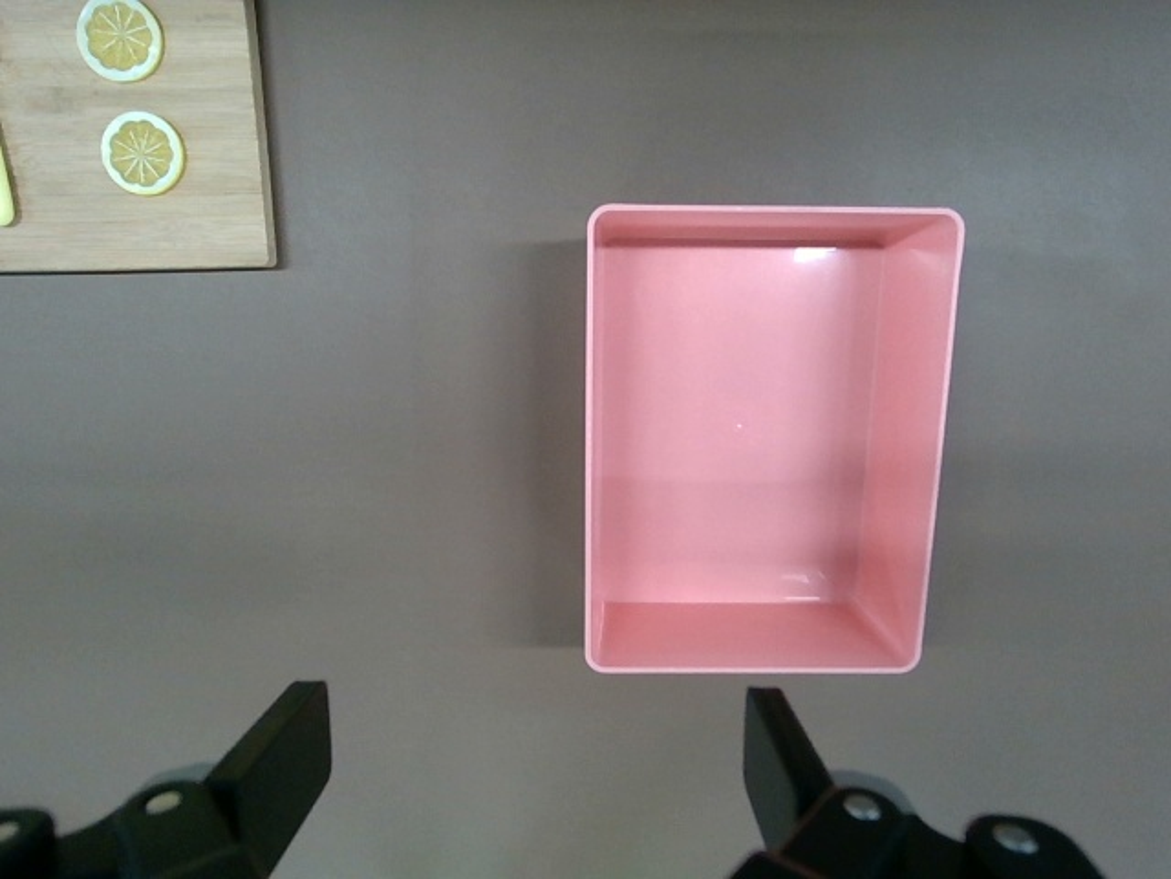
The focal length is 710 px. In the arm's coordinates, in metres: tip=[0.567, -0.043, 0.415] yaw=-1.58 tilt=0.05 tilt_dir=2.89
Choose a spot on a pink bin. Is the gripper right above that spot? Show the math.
Pink bin: at (771, 356)
Where the gripper would land: (577, 433)
Gap right in the image ≈ 0.153 m
Gap up in the image ≈ 0.060 m
Image right, in the arm's axes = (cos(yaw), sin(yaw)) = (cos(-1.58), sin(-1.58)) = (-0.009, -1.000)
Image up, in the arm's axes = (-sin(yaw), cos(yaw)) = (1.000, -0.009)
Move = gap right * image right + gap up * image up = 0.153 * (-0.009, -1.000) + 0.060 * (1.000, -0.009) = (0.059, -0.154) m
New position = tip + move = (0.567, -0.043) + (0.059, -0.154) = (0.626, -0.197) m
Length of the move = sqrt(0.059^2 + (-0.154)^2) = 0.165 m
Lined up (within 0.02 m)? 0.165 >= 0.02, so no
